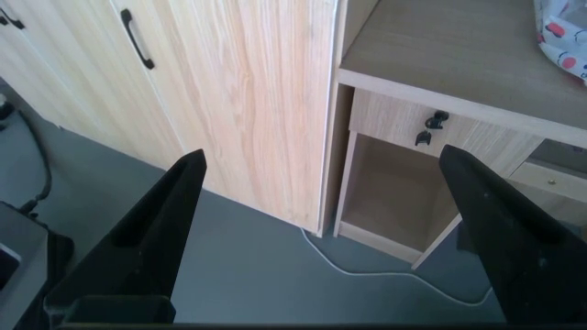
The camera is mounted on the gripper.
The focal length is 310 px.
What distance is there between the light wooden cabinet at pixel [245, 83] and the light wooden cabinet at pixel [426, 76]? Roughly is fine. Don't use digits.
three hundred fifteen millimetres
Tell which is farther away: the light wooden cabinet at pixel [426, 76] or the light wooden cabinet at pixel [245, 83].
the light wooden cabinet at pixel [245, 83]
